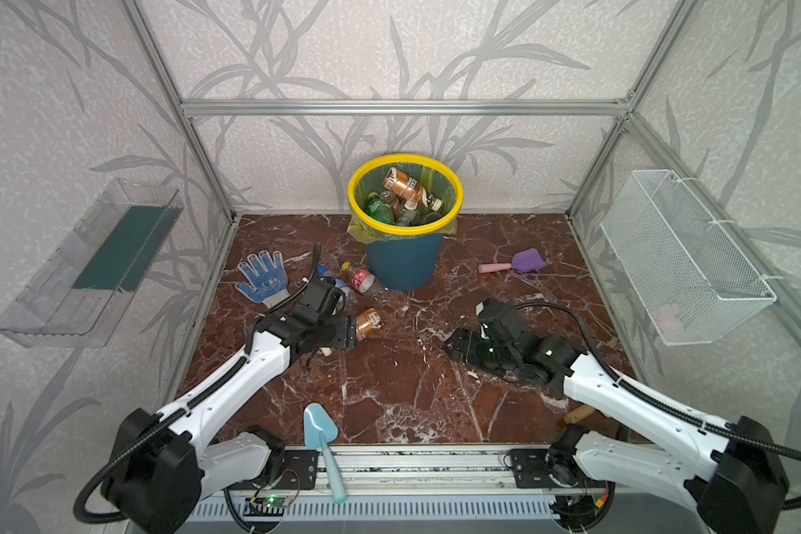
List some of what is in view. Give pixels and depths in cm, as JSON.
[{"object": "small circuit board", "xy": [258, 506], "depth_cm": 73.5}, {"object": "purple pink toy scoop", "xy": [526, 261], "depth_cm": 110.3}]
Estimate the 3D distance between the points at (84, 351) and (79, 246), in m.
0.20
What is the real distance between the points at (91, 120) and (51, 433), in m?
0.57
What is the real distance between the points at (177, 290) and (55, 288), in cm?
37.0
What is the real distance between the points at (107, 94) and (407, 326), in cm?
85.7
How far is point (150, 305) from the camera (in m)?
0.88
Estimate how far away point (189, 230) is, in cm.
105.9
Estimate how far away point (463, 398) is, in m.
0.85
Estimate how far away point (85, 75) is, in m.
0.69
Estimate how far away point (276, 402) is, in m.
0.84
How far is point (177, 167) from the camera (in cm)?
99.1
